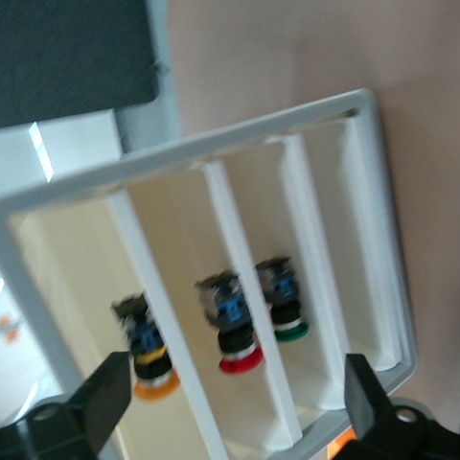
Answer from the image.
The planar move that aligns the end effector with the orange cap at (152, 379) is 0.07 m left and 0.05 m down.
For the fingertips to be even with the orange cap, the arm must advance 0.10 m.
